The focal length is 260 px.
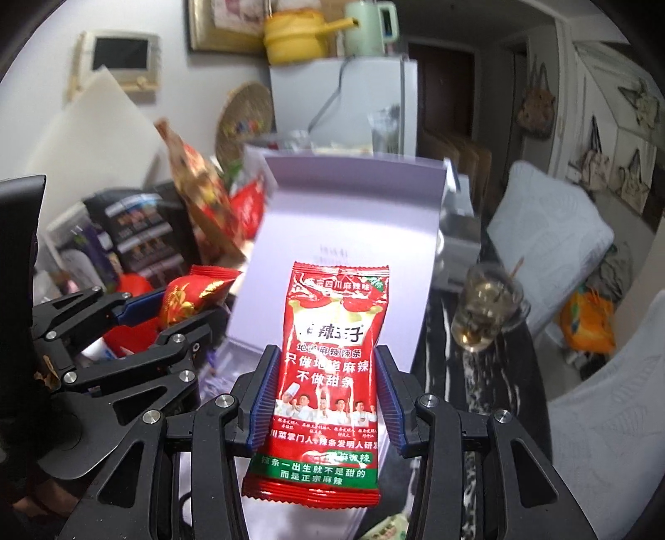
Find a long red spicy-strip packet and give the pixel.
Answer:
[331,374]

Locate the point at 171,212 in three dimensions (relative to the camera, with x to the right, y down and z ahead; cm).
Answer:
(-20.5, -9.3, 28.4)

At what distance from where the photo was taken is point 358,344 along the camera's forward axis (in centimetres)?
11.9

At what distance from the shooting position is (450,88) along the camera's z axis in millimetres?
2395

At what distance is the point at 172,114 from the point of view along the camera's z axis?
0.43m

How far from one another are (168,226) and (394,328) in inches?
12.14

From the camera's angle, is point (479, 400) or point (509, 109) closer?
point (479, 400)

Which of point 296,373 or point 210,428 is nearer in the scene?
point 210,428

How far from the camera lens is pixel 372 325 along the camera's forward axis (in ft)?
0.41

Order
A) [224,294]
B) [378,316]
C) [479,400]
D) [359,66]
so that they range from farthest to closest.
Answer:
[359,66] > [479,400] > [224,294] > [378,316]

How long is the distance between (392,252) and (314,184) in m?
0.14

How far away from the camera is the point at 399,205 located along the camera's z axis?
0.28m

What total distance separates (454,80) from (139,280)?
3.90 m

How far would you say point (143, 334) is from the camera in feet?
0.79

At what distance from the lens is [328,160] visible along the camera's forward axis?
28.0cm

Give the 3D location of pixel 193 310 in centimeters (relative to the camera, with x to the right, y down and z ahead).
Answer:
(-8.0, 1.6, 13.7)

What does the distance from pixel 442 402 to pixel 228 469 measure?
0.07 m

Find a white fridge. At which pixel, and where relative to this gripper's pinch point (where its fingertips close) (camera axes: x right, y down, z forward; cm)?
(345,104), offset (6.0, -63.9, 57.9)

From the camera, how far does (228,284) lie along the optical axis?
0.491 feet
